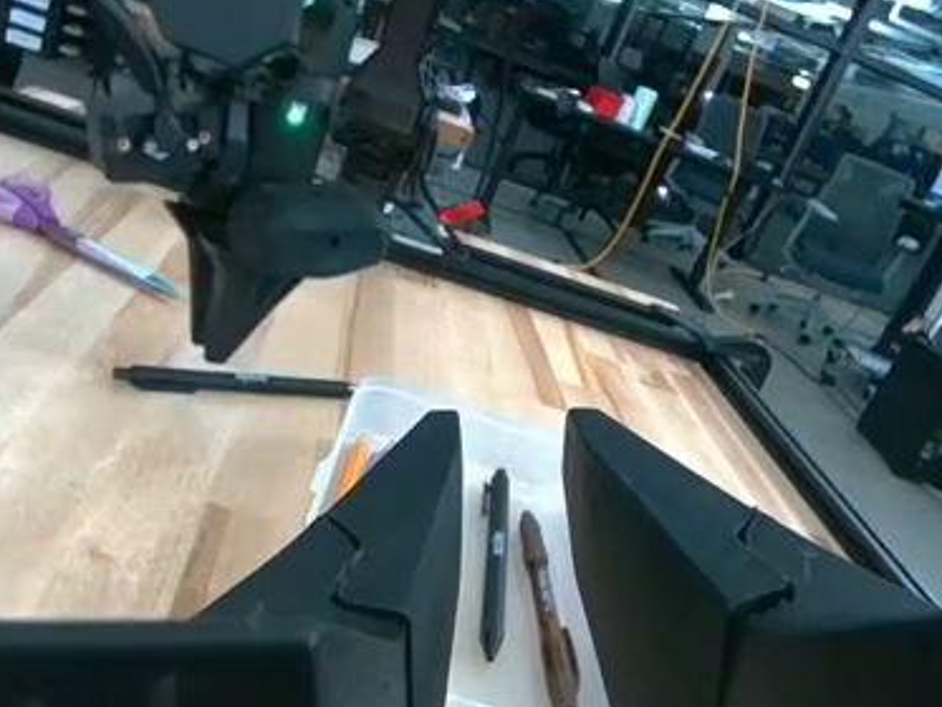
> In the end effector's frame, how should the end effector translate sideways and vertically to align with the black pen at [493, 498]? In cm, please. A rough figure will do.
right 1 cm, down 19 cm
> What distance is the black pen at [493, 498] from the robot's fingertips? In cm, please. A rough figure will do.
34 cm
